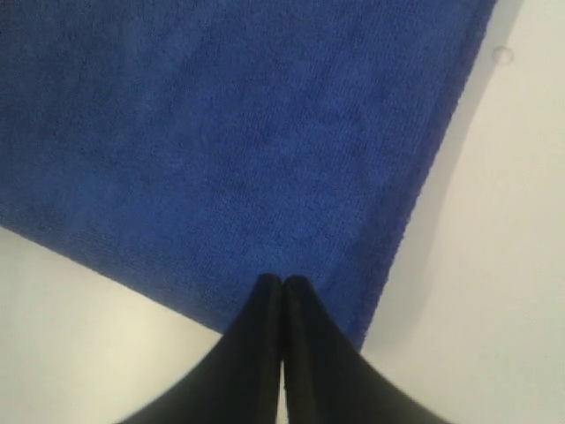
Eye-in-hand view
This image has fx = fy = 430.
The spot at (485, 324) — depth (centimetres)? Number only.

14.2

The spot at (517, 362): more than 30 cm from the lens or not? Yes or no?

no

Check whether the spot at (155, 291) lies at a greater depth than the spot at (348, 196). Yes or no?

yes

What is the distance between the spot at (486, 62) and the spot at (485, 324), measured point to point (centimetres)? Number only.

8.3

